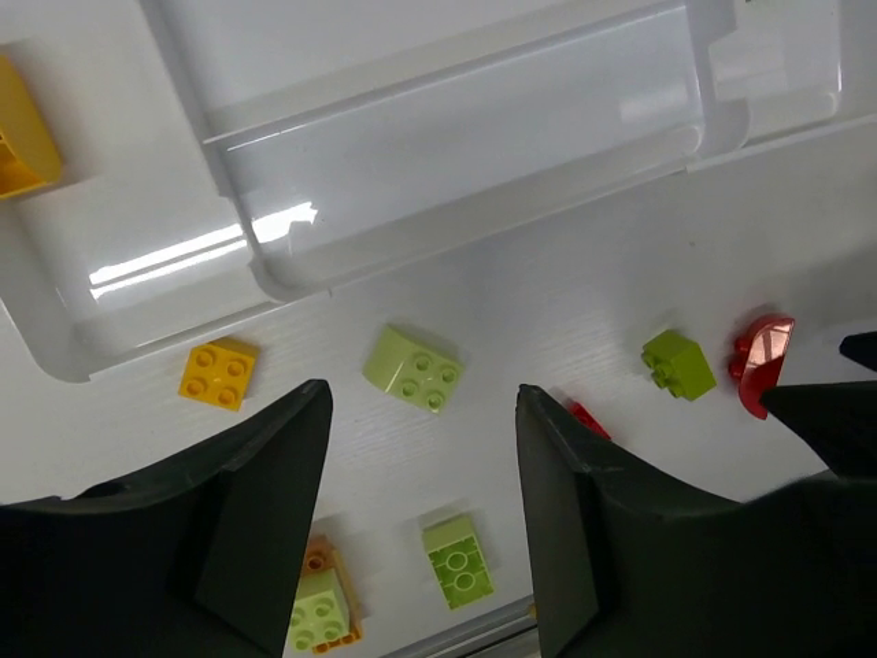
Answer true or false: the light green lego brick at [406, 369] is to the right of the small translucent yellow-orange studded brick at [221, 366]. true
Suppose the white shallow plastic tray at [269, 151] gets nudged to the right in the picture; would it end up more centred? yes
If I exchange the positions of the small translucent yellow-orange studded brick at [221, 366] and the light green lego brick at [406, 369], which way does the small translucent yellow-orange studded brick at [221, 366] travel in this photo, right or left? right
